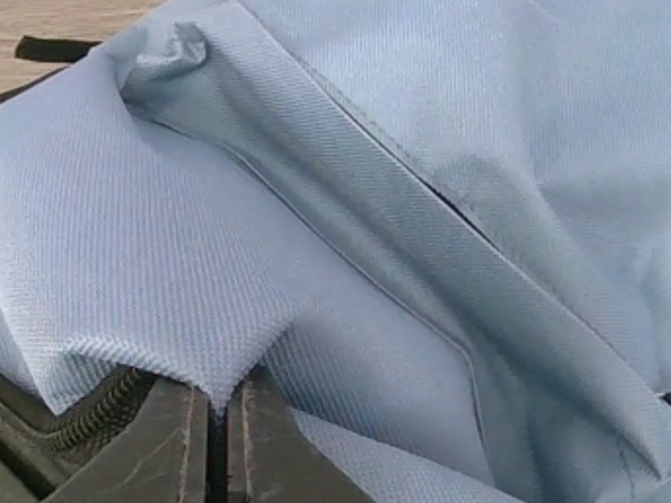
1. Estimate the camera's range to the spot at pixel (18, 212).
That's 14.4 centimeters.
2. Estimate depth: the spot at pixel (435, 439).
That's 17.7 centimeters.
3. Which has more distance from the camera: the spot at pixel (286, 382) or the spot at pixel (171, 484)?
The farther one is the spot at pixel (286, 382).
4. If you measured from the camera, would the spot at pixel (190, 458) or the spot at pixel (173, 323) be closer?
The spot at pixel (190, 458) is nearer the lens.
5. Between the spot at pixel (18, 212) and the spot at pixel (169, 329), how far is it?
Roughly 3.8 centimeters in a straight line.
